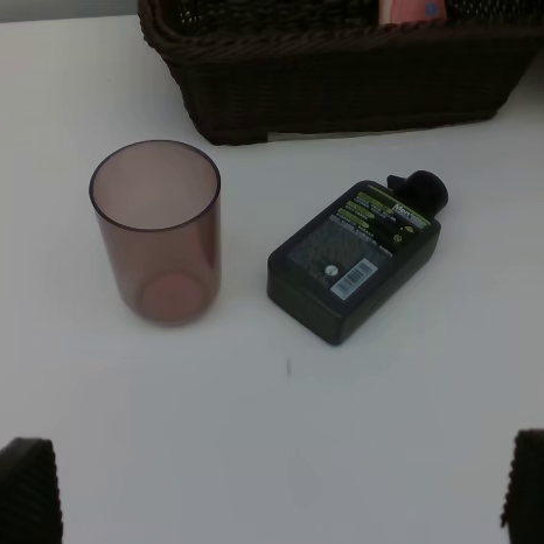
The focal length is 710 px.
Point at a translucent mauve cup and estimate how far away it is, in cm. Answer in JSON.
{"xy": [158, 239], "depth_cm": 36.2}
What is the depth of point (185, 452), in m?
0.39
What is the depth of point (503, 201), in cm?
51.9
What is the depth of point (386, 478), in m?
0.38
